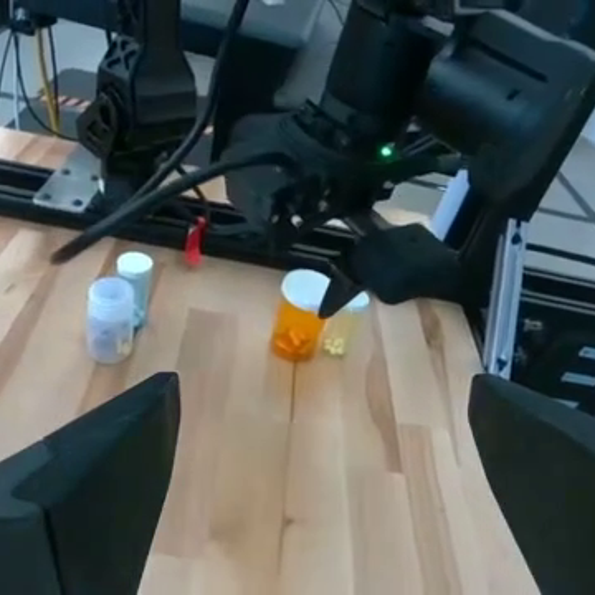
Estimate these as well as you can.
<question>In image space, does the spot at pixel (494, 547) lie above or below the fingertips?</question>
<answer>Below.</answer>
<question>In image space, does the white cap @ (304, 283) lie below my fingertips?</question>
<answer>No.</answer>
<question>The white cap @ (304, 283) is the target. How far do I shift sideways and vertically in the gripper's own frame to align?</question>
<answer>Right 0.9 centimetres, then down 7.6 centimetres.</answer>
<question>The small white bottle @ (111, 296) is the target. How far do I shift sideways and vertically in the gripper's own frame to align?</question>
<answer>Left 12.9 centimetres, then down 7.0 centimetres.</answer>
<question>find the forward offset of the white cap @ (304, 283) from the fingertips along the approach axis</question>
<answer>30.9 centimetres.</answer>
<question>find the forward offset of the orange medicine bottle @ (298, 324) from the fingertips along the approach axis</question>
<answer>29.6 centimetres.</answer>
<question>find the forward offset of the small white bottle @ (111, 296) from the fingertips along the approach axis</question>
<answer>25.9 centimetres.</answer>
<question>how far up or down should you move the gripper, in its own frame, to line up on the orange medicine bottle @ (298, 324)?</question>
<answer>Down 10.6 centimetres.</answer>
